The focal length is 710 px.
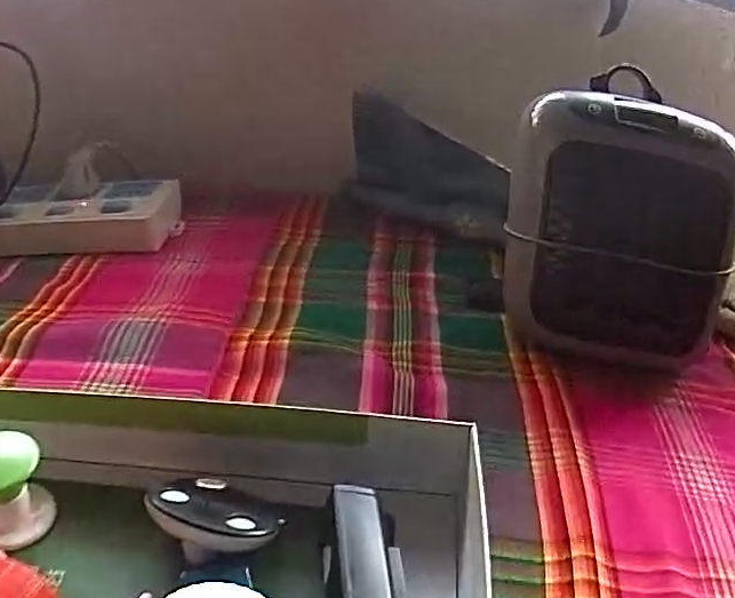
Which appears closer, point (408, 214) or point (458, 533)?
point (458, 533)

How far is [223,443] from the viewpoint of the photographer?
0.249 m

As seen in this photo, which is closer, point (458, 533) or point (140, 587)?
point (140, 587)

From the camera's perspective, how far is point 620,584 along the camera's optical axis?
23.1cm

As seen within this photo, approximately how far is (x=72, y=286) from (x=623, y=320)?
1.027 ft

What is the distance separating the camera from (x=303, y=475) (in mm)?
252

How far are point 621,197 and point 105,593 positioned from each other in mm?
278

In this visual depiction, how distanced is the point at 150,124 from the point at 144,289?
0.184m

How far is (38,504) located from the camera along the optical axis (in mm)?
233

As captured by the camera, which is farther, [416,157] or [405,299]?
[416,157]

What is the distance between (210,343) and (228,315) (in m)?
0.035

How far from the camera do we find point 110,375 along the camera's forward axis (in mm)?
318

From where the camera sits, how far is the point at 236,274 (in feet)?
1.378

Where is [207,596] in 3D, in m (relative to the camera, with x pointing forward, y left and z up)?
(0.106, 0.026, -0.049)

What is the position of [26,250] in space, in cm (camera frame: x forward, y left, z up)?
(44.1, 22.8, 4.1)

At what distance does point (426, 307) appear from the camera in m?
0.398

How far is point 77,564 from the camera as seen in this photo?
0.214m

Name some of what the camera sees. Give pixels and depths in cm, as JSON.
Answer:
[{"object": "box", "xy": [180, 420], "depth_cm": 24.6}]
